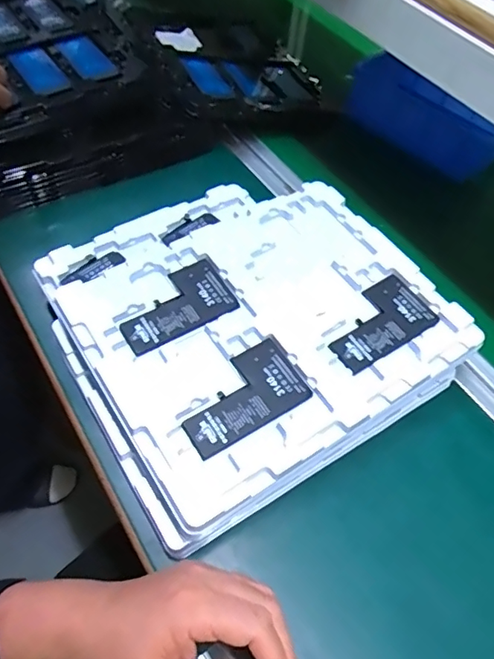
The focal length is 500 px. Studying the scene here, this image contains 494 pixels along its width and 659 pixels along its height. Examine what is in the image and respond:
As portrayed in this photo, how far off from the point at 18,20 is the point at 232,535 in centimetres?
69.4

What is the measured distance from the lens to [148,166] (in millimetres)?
572

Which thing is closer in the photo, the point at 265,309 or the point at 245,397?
the point at 245,397

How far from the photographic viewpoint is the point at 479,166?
607mm

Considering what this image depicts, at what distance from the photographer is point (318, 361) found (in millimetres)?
386

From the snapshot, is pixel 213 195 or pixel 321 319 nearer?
pixel 321 319

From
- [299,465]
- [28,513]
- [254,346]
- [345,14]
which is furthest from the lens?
[28,513]

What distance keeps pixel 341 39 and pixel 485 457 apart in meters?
0.859

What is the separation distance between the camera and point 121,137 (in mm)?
551

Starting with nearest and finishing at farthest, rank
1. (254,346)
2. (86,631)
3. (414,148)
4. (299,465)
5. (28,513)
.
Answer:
(86,631)
(299,465)
(254,346)
(414,148)
(28,513)

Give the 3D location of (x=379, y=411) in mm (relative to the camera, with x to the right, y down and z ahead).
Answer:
(97, 61, 369)

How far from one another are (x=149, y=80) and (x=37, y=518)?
86.7 centimetres

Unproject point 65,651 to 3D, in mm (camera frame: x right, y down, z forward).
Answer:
(-104, 185, 282)

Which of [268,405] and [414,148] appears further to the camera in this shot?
[414,148]

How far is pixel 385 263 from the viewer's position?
0.443 m

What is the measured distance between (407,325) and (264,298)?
118mm

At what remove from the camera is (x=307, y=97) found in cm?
67.1

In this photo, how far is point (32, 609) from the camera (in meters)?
0.301

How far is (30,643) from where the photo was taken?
287 millimetres

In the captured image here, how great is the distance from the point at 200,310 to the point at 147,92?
0.999 ft

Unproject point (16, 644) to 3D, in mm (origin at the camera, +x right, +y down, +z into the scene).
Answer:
(-136, 187, 289)

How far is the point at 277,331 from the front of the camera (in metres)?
0.397

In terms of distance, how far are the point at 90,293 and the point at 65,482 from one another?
761 mm
